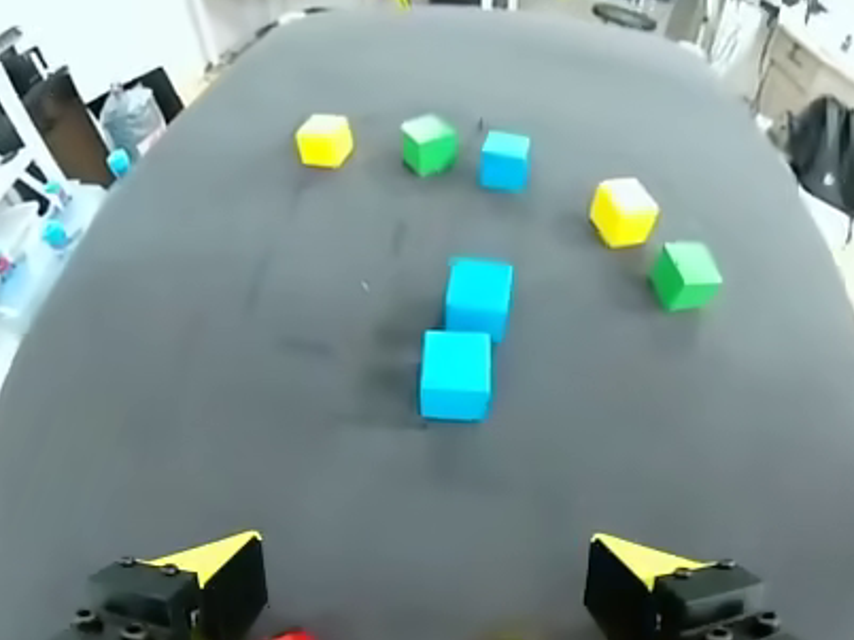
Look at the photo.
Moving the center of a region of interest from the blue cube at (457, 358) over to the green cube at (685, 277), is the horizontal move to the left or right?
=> right
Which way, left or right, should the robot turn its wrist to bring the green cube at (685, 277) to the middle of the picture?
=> right
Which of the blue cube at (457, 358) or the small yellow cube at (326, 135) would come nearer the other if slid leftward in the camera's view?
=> the blue cube
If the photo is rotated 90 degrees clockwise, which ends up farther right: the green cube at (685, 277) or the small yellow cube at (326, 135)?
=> the small yellow cube
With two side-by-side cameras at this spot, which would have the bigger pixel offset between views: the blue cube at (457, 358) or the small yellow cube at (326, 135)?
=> the blue cube
